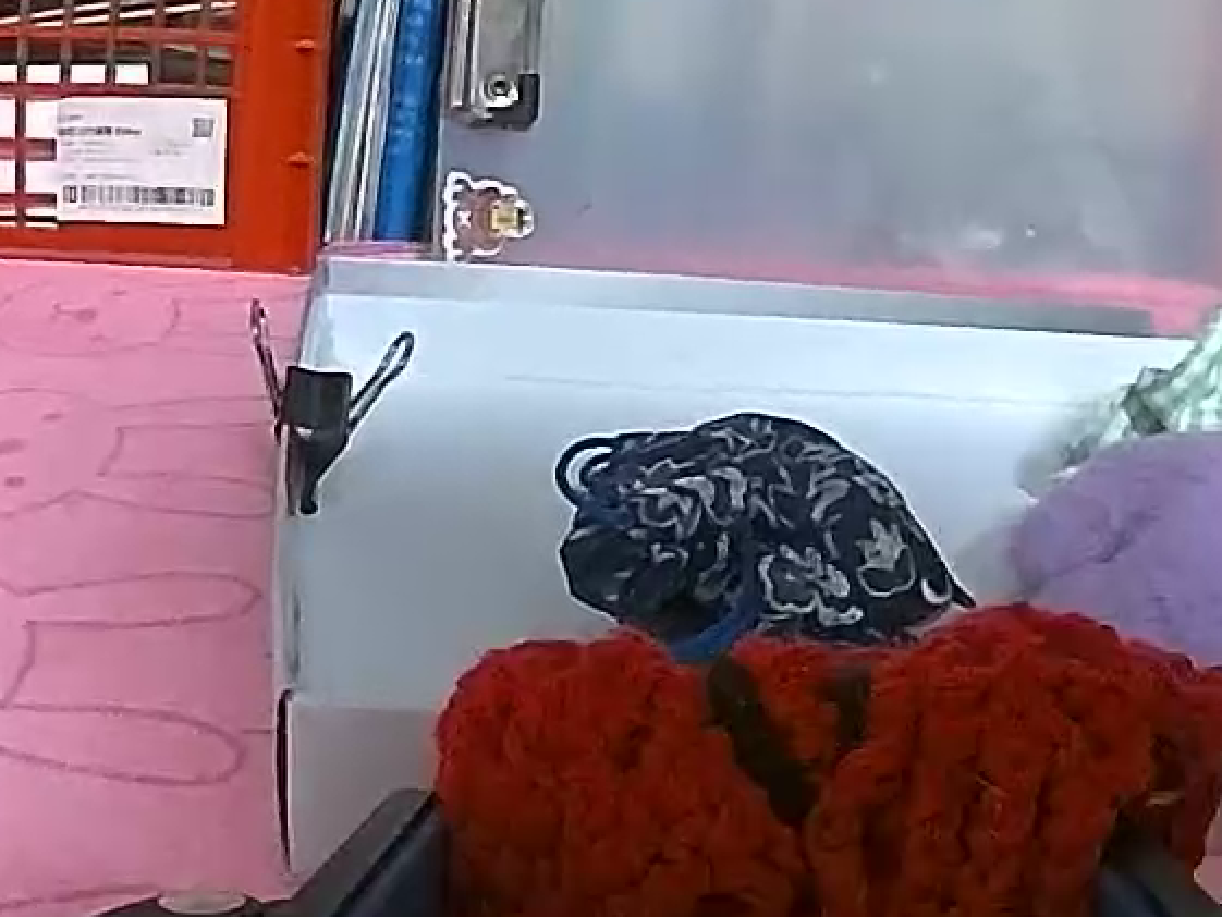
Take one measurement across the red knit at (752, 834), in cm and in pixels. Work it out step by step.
Real size ≈ 5.8 cm
Edge pixels: (438, 779), (1090, 894)
Size in pixels = √((1090 − 438)² + (894 − 779)²) = 662 px
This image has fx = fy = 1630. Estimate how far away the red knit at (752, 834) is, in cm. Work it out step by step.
Distance from the camera = focal length × real size ÷ size in pixels = 1630 × 5.8 ÷ 662 = 14.3 cm
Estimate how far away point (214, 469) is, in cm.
38.4
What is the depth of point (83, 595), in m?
0.32
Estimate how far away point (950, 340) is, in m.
0.48
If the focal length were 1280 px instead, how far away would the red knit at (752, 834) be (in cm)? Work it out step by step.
Distance from the camera = focal length × real size ÷ size in pixels = 1280 × 5.8 ÷ 662 = 11.2 cm
